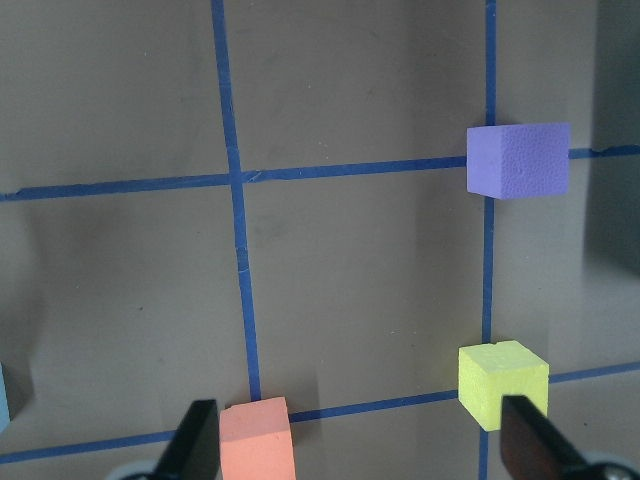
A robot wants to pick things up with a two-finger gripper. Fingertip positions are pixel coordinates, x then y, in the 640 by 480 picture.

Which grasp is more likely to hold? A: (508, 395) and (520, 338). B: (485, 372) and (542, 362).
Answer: A

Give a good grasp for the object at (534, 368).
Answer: [[499, 395], [502, 334]]

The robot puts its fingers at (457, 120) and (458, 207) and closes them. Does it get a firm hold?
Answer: No

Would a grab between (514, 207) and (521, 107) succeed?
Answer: Yes

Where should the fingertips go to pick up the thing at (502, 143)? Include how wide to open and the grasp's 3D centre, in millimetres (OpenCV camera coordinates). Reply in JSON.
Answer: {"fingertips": [[508, 113], [526, 204]], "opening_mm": 81, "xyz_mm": [169, -70, 403]}

